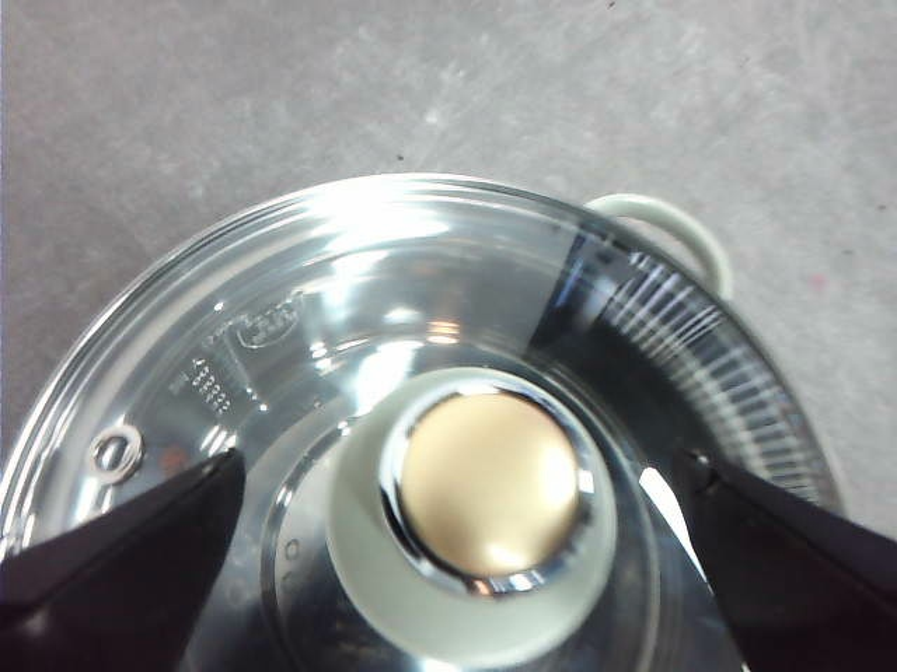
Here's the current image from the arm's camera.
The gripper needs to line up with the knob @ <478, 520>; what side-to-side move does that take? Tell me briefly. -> 0.4 centimetres right or so.
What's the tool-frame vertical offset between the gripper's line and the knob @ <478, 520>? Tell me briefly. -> Estimate: 1.0 centimetres down.
